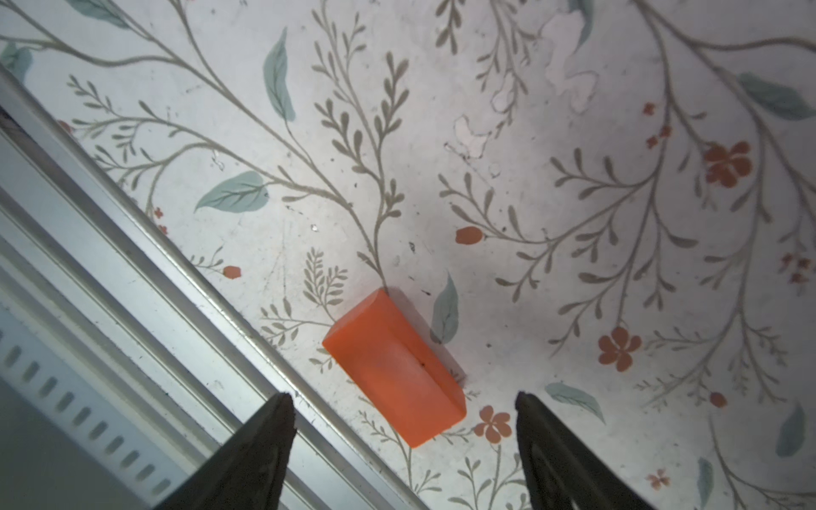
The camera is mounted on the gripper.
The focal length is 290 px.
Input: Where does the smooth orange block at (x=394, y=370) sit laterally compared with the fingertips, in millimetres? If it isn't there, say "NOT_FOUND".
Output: 3 mm left
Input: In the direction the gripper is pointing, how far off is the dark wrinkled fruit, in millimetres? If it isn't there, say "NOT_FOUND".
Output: NOT_FOUND
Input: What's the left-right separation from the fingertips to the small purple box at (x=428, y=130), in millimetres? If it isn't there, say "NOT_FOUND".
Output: NOT_FOUND
